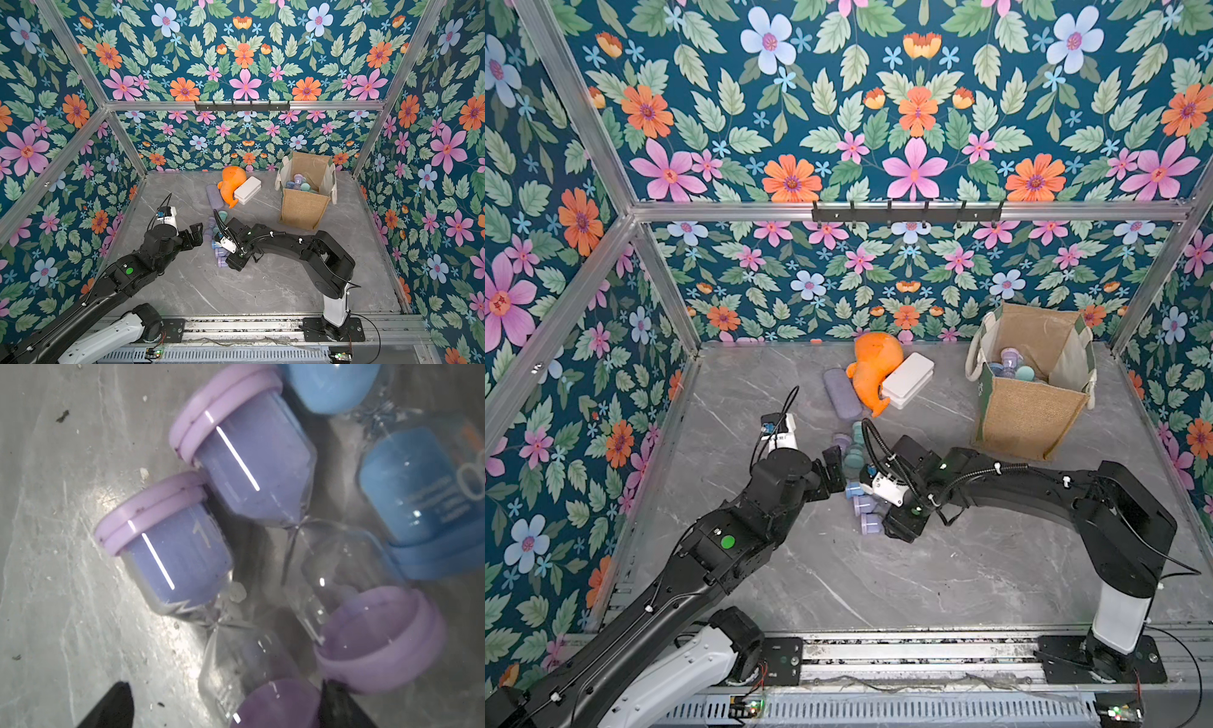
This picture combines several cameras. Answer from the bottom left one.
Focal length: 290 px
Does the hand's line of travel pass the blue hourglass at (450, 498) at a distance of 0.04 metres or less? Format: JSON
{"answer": false}
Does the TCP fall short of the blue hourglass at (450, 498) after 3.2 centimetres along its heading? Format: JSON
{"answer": false}
